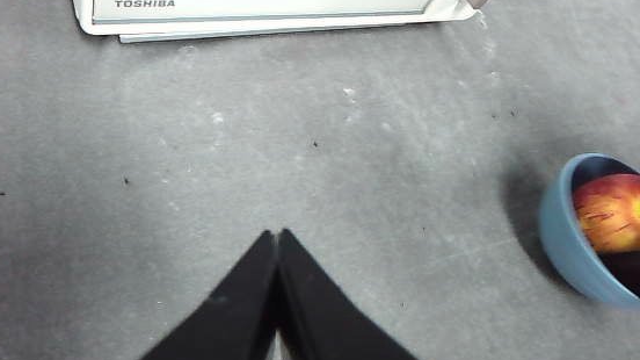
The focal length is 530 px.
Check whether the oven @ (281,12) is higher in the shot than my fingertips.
Yes
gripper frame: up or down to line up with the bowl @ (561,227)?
Down
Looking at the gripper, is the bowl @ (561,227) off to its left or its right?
Right
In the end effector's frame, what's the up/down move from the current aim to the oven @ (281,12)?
0.001 metres up
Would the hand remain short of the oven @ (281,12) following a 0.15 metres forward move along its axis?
Yes
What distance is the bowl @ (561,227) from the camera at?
0.384 metres
